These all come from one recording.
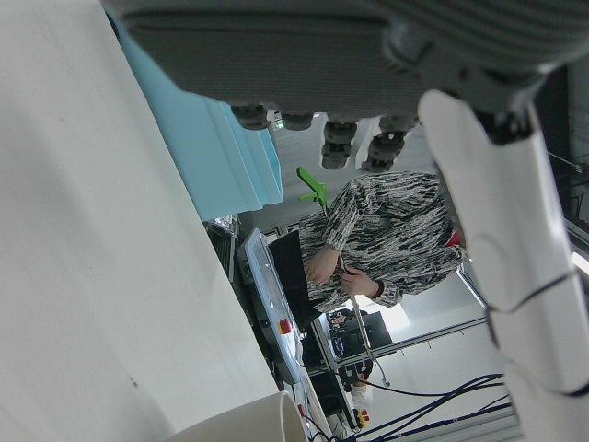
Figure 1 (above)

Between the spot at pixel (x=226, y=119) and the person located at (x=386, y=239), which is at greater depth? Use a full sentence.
Of the spot at pixel (x=226, y=119) and the person located at (x=386, y=239), the one sitting further away is the person located at (x=386, y=239).
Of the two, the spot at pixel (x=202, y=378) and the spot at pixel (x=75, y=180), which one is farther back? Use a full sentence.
In this photo, of the spot at pixel (x=202, y=378) and the spot at pixel (x=75, y=180), the more distant one is the spot at pixel (x=202, y=378).
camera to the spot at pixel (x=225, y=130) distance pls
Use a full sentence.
From where the picture was taken, the spot at pixel (x=225, y=130) is about 0.54 meters away.
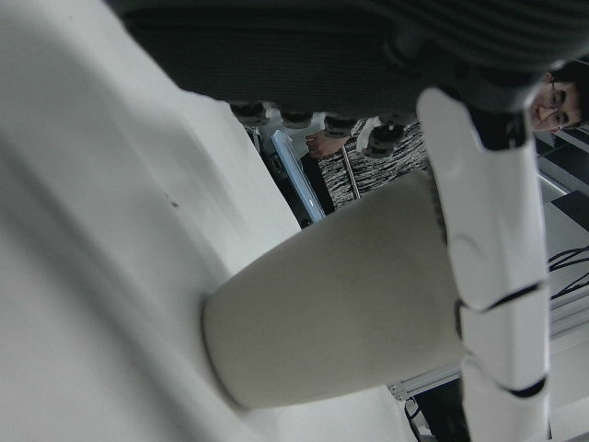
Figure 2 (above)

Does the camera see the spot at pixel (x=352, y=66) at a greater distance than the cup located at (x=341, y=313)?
no
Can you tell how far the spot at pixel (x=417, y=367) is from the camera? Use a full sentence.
Relative to the camera, the spot at pixel (x=417, y=367) sits at a depth of 0.15 meters.
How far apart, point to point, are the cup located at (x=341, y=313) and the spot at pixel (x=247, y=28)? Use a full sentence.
The Euclidean distance from the cup located at (x=341, y=313) to the spot at pixel (x=247, y=28) measures 0.10 meters.
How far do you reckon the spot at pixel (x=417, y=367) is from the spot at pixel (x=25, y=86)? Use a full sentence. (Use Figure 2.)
Measured point to point, the spot at pixel (x=417, y=367) and the spot at pixel (x=25, y=86) are 0.16 meters apart.
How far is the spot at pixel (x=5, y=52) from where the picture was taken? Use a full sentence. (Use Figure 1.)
The depth of the spot at pixel (x=5, y=52) is 0.28 meters.
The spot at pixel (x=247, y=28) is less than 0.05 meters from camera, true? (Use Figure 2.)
no
